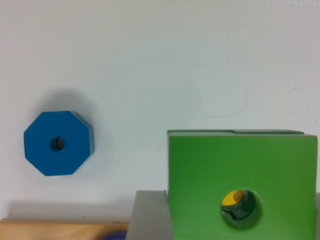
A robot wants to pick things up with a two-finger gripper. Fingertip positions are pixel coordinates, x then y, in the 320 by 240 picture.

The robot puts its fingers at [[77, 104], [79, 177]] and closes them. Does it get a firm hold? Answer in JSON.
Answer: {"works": true}

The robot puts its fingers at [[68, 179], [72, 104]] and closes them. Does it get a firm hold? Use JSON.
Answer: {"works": true}

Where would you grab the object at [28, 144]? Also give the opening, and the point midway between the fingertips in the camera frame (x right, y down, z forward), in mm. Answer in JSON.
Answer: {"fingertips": [[50, 104], [75, 178]], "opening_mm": 90, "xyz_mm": [-113, 25, 355]}

